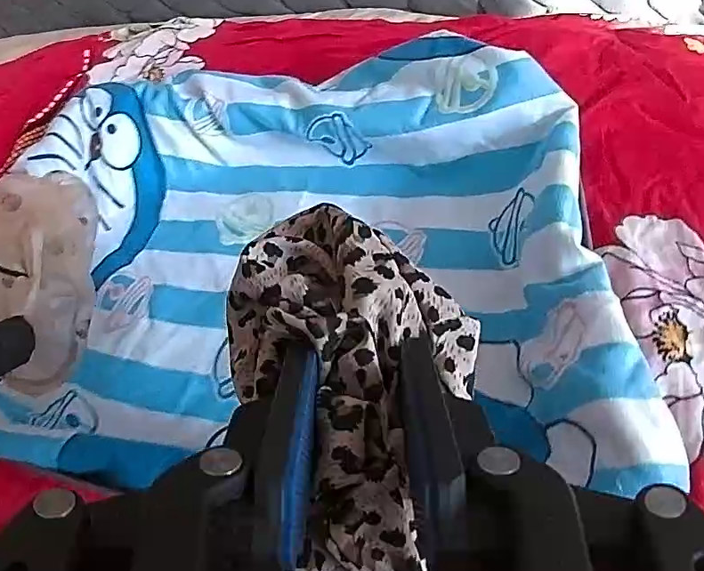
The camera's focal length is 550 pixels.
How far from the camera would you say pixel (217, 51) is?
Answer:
I'd say 40.8 cm.
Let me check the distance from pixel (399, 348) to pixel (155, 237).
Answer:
Best guess: 22.5 cm.
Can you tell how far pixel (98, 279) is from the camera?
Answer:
It's about 28.2 cm away.
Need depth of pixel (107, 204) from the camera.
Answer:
Roughly 30.6 cm from the viewpoint.
